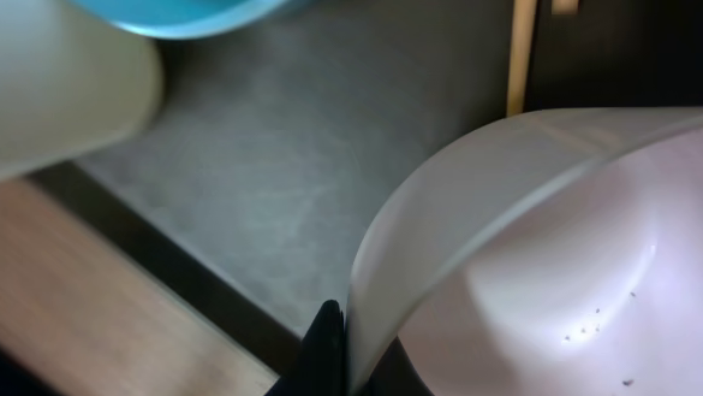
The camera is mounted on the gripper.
Which has more distance from the camera: the spot at (571, 82) or the spot at (234, 76)?
Answer: The spot at (234, 76)
What's the range from the camera to the spot at (672, 272)? Give it in centimeters.
Answer: Roughly 12.5 cm
What is the Euclidean distance between the spot at (609, 318) and the spot at (234, 76)? Give it in centimeters.
Answer: Roughly 16.2 cm
Depth reading at the spot at (76, 84)? Give it in centimeters.
Answer: Roughly 11.3 cm
So how far away from us is the spot at (335, 96) in this picture? Give it in centimeters.
Answer: Roughly 14.5 cm
Distance from the spot at (27, 240) to the spot at (571, 82)? Give it in centimeters.
Answer: Roughly 25.5 cm
